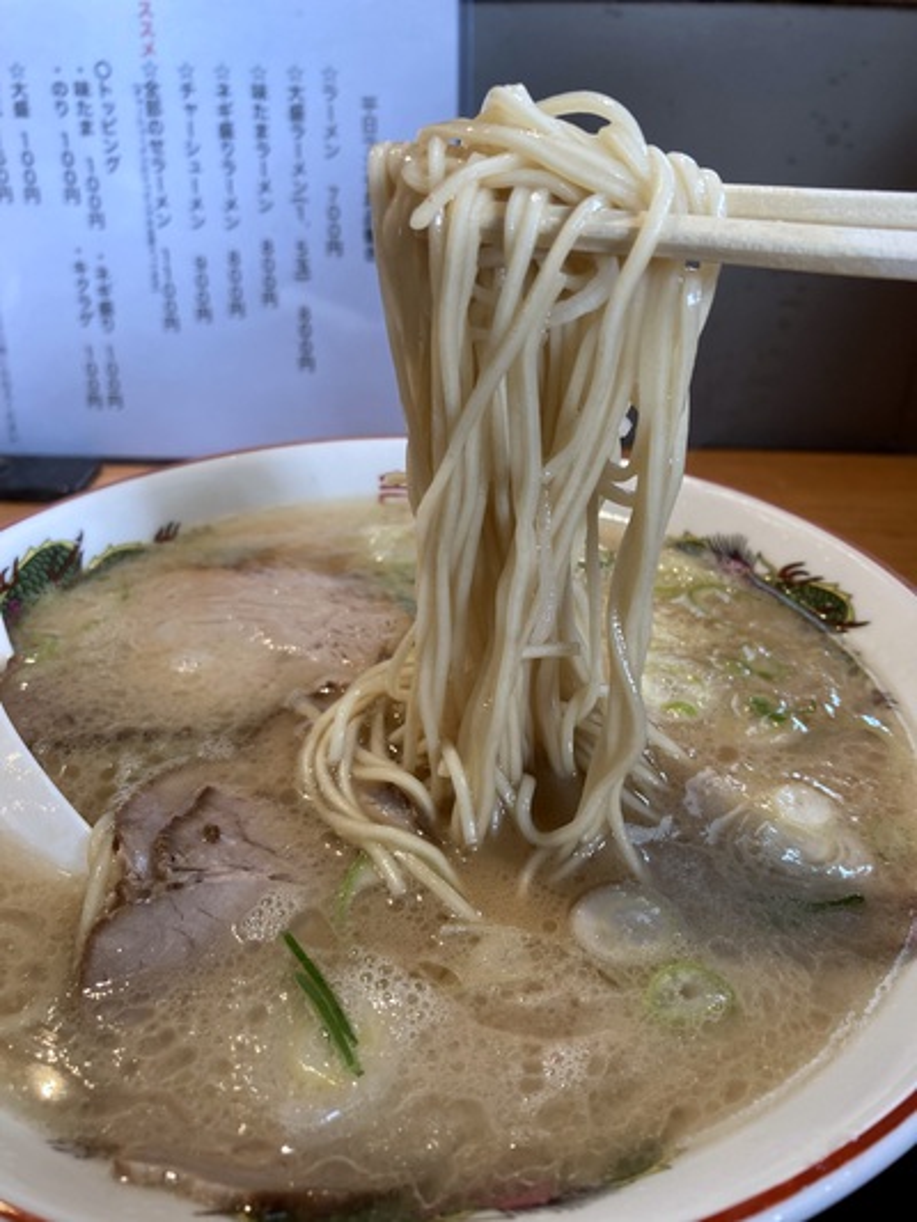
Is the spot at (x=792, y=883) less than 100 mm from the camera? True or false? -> false
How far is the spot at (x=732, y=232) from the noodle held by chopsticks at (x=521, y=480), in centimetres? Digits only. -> 5.6
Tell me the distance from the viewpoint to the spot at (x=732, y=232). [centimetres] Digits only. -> 25.9
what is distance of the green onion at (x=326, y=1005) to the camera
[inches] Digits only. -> 10.8
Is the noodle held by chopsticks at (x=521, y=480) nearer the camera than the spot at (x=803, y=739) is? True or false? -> true
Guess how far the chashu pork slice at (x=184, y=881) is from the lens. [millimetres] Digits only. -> 290
